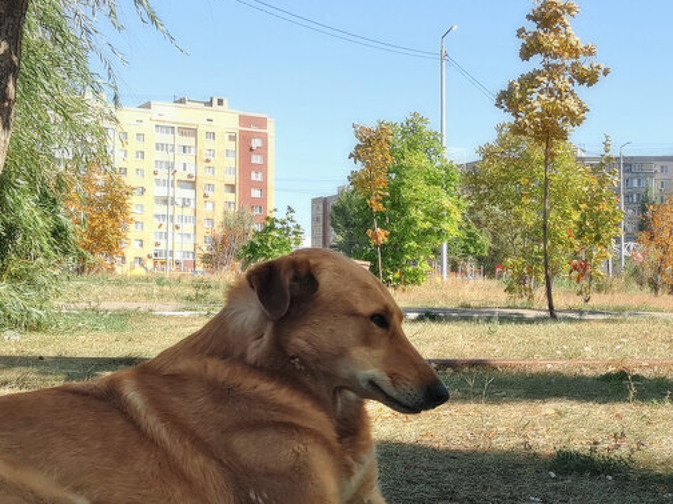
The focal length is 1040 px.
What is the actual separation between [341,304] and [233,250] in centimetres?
6150

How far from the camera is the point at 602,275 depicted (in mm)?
40386

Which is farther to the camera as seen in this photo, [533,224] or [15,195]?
[533,224]

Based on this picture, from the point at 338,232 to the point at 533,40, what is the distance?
58.4 metres

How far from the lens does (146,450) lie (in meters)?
3.37

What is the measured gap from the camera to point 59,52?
15.7 m

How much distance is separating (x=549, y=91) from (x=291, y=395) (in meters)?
18.6

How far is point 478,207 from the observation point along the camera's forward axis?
81.4 ft

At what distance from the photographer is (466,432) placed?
6970 millimetres

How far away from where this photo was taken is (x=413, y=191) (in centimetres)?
3792

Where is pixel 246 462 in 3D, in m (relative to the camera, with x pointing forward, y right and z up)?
(3.33, -0.29, -0.67)

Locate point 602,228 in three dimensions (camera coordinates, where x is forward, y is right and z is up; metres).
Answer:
(26.45, 6.84, 0.59)

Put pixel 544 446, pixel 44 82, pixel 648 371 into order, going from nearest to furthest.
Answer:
pixel 544 446 → pixel 648 371 → pixel 44 82

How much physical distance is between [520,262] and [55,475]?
23736 millimetres

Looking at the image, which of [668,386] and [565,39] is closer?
[668,386]

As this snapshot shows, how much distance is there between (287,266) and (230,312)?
312 millimetres

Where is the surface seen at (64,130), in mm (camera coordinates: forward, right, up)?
(15709, -4012, 1802)

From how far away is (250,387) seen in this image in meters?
3.51

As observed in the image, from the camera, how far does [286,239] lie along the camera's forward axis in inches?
1124

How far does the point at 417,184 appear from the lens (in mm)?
38110

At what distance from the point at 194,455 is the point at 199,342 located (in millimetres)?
513

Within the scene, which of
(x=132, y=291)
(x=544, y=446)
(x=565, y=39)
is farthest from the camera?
(x=132, y=291)

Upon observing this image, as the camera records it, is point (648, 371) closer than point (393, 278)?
Yes
